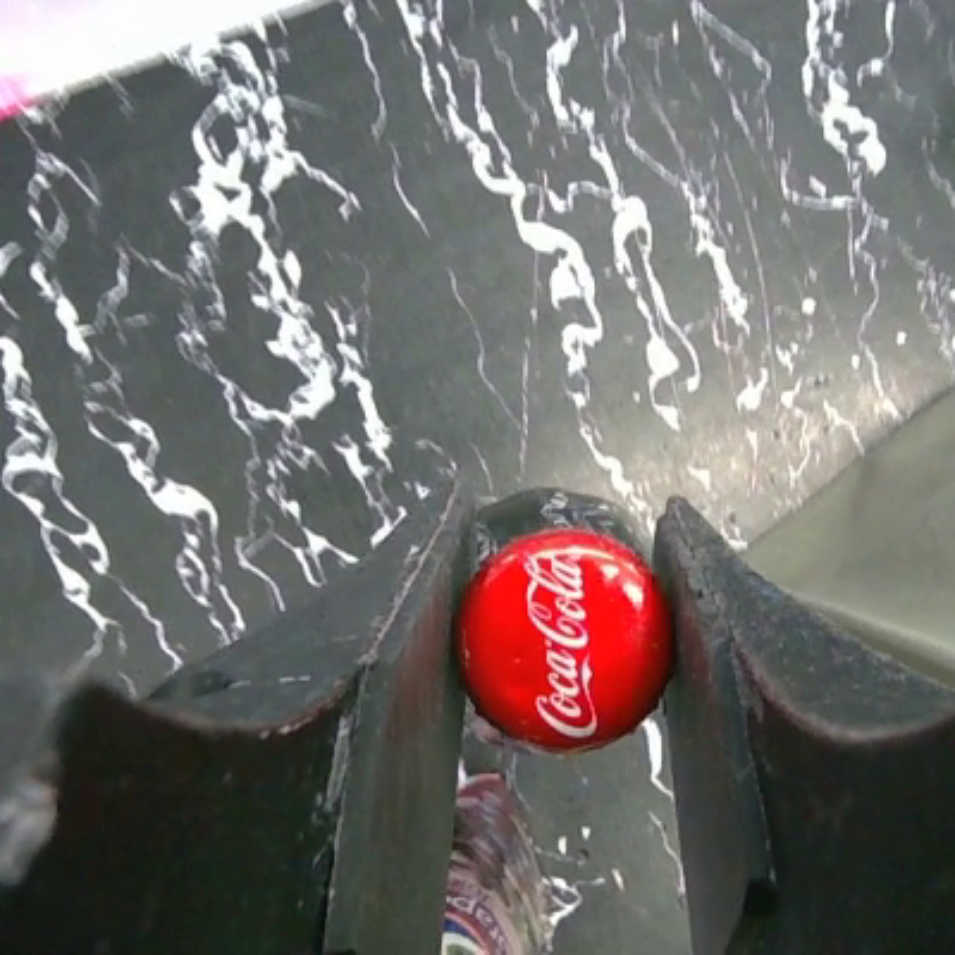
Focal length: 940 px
### Do you know how wide the red cap is?
19 millimetres

### How much distance separates the camera from the red cap?
96 millimetres

